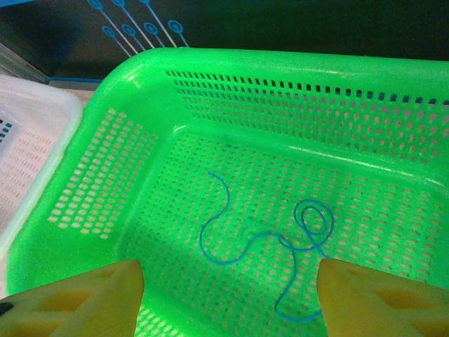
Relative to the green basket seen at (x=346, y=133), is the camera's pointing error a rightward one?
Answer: no
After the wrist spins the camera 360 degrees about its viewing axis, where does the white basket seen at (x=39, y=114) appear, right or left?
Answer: left
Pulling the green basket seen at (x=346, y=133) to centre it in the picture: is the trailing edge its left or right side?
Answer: right
